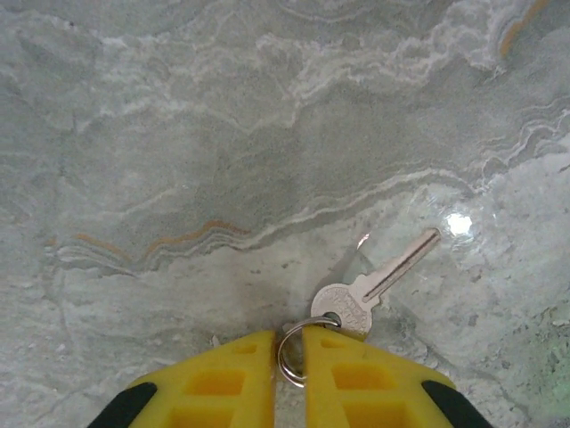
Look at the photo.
In the camera picture, the vertical way to aim at the small silver key at (374, 283) is up.
Measured along the approach axis, the fingertips are short of the small silver key at (374, 283) by 8 mm.
I need to move sideways to line up with the small silver key at (374, 283), and the move is 23 mm right.
